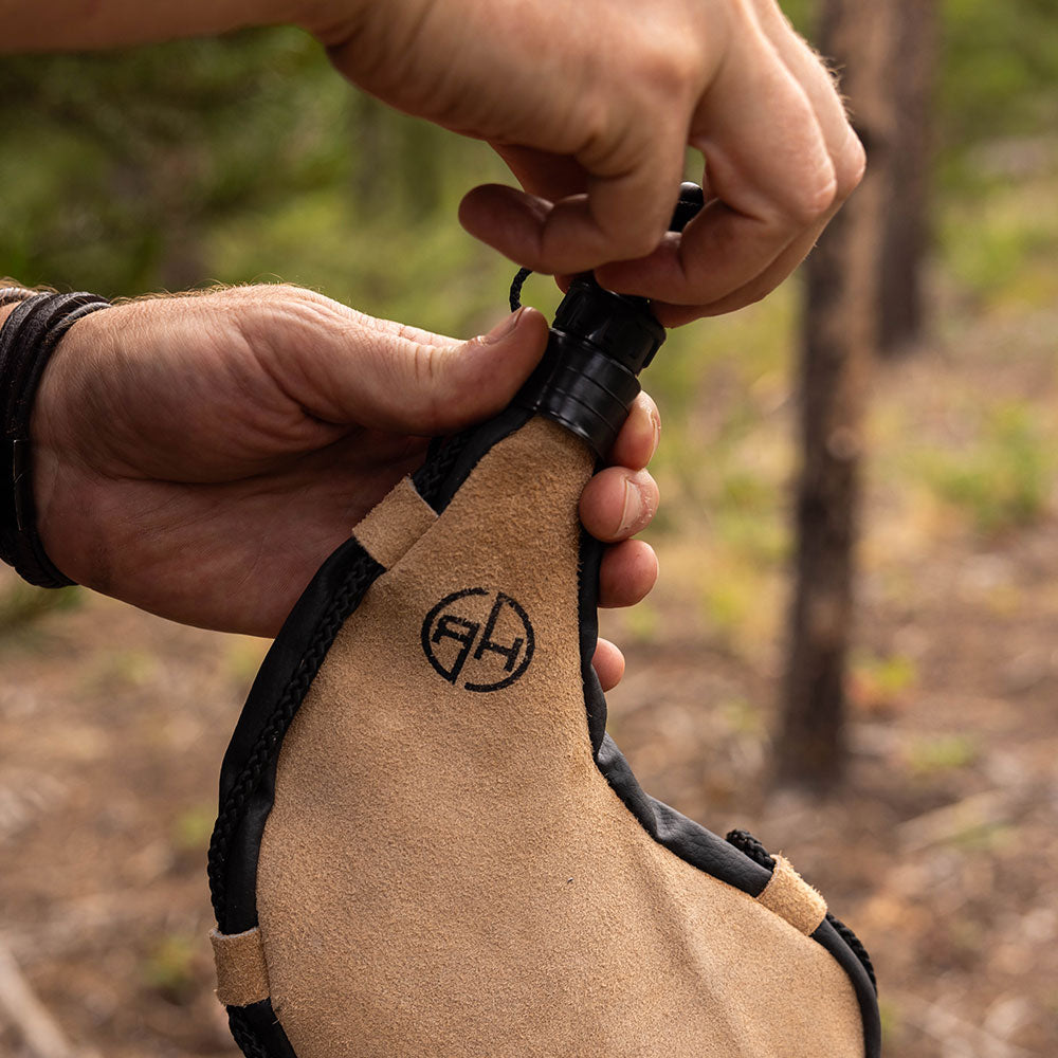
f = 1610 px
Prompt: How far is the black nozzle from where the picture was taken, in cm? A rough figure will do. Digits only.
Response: 40

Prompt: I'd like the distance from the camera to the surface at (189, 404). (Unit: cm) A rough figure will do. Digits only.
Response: 46

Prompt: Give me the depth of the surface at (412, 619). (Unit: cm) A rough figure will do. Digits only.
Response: 39

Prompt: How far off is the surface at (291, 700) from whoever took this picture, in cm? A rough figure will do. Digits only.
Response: 39

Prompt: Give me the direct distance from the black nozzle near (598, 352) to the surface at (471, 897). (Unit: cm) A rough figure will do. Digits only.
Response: 14

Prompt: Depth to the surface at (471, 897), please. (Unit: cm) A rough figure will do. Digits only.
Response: 38

